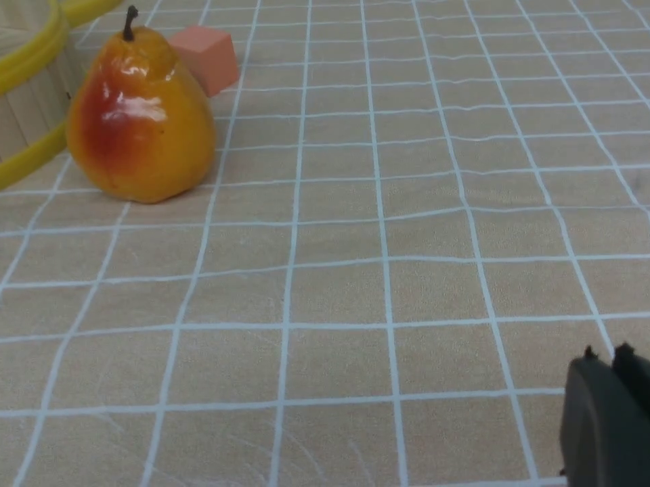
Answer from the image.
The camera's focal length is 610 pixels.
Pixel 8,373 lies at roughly 0.27 m from the camera.
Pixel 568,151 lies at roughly 0.38 m from the camera.
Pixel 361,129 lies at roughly 0.42 m from the camera.
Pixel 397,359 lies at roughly 0.27 m from the camera.
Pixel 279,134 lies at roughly 0.42 m from the camera.
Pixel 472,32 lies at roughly 0.53 m from the camera.
